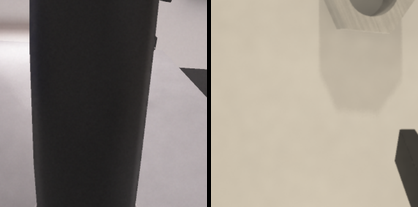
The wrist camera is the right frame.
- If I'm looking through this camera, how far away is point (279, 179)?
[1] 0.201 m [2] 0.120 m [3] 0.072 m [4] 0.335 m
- [1]
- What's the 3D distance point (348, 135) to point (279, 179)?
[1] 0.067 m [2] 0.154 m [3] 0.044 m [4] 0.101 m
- [3]
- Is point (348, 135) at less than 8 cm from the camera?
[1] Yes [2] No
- [2]
